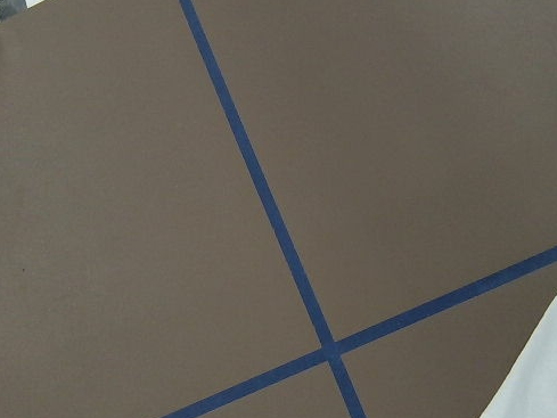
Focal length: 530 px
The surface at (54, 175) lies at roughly 46.5 cm from the camera.
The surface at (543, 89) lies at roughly 40.4 cm from the camera.
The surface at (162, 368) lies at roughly 40.1 cm from the camera.
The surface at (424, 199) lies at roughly 39.8 cm from the camera.
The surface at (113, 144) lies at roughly 46.3 cm from the camera.
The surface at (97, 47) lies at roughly 49.3 cm from the camera.
